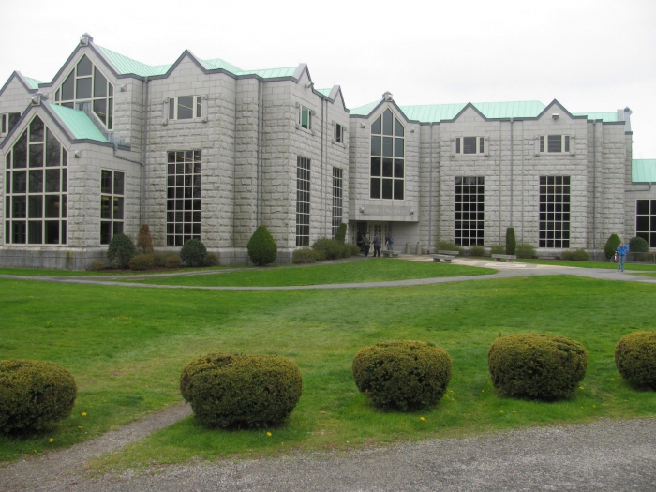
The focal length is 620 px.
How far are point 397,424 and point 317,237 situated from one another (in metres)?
30.8

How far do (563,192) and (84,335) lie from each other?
127ft

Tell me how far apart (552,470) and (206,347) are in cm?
825

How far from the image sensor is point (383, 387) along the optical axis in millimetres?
8602

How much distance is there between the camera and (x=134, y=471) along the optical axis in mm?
6613

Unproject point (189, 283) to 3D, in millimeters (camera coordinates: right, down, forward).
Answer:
(-5646, 1531, 25453)

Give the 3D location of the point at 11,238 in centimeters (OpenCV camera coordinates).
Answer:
(-1664, -39, 3278)

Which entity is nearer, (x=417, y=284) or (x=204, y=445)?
(x=204, y=445)

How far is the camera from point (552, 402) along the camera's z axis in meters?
9.14

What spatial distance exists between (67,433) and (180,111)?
29343 millimetres

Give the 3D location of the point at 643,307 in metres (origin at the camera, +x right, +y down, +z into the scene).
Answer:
(8.82, 1.73, 17.42)

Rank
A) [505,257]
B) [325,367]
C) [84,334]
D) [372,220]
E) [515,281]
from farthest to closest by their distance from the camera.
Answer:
[372,220], [505,257], [515,281], [84,334], [325,367]

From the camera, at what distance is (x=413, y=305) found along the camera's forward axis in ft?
62.4

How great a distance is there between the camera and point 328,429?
26.5 feet

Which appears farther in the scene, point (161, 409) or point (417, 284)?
point (417, 284)

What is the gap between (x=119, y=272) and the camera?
99.2 ft

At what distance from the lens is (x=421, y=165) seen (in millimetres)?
48250

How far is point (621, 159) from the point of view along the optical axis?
4559 centimetres

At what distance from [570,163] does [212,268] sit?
90.2 ft

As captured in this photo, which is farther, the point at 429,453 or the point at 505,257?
the point at 505,257

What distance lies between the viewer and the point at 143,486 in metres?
6.21

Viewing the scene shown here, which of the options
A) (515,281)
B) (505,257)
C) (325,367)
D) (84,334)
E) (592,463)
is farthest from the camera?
(505,257)

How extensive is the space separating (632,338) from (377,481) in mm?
5777
